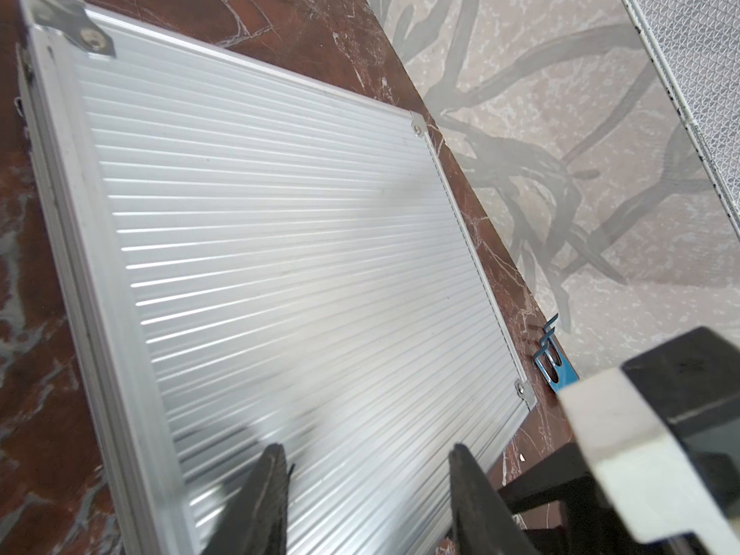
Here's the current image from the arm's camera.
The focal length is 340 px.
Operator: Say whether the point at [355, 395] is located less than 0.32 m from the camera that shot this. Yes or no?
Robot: Yes
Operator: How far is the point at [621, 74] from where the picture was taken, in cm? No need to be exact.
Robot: The camera is 35 cm from the point at [621, 74].
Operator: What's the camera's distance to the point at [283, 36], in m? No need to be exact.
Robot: Its depth is about 0.27 m.
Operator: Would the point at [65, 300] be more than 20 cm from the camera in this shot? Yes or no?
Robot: No
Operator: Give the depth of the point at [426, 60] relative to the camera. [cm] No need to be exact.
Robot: 45 cm.
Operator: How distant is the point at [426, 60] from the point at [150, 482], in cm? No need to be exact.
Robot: Somewhere around 50 cm.
